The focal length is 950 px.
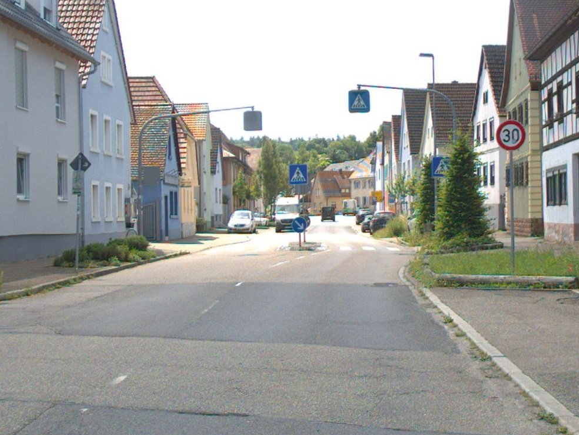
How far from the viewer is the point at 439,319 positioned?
537 inches

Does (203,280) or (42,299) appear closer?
(42,299)

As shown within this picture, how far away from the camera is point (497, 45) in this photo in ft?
183

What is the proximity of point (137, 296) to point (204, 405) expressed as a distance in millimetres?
10209

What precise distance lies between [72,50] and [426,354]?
930 inches

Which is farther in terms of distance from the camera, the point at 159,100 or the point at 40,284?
the point at 159,100

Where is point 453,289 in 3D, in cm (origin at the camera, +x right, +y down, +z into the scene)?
(317, 133, 1834)

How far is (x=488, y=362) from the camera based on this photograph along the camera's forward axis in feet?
32.5

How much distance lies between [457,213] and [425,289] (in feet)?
53.4

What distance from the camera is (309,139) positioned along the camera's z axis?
122ft

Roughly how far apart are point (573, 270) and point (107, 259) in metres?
14.9

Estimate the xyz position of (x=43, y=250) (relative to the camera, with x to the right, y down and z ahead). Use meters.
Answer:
(-7.65, 0.97, 30.19)

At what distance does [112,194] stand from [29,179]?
32.2 feet

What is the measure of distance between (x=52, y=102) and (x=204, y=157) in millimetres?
45295

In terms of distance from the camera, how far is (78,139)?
33.6 m

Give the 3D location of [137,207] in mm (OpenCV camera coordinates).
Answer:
(-6593, -416, 41823)

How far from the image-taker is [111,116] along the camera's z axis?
3894 cm

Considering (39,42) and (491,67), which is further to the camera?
(491,67)

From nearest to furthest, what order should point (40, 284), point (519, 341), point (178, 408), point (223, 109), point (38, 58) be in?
point (178, 408)
point (519, 341)
point (40, 284)
point (38, 58)
point (223, 109)

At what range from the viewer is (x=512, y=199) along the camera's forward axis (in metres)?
47.3

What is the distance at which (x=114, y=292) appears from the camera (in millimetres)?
18954

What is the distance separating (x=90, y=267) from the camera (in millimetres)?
25620

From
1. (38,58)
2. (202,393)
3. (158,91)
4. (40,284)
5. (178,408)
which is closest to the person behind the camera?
(178,408)
